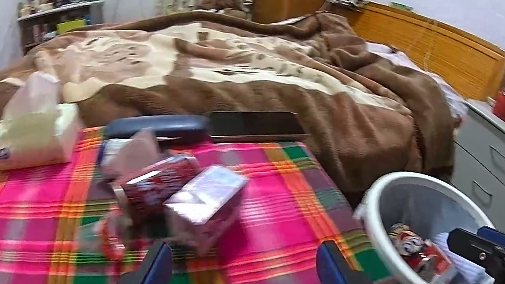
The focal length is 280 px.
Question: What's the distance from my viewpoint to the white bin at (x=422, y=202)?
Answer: 38.7 centimeters.

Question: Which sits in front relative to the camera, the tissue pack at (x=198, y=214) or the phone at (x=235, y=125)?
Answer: The tissue pack.

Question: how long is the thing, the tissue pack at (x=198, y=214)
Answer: 8.1 centimeters.

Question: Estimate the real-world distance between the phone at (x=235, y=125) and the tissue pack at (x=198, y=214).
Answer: 23.2 centimeters.

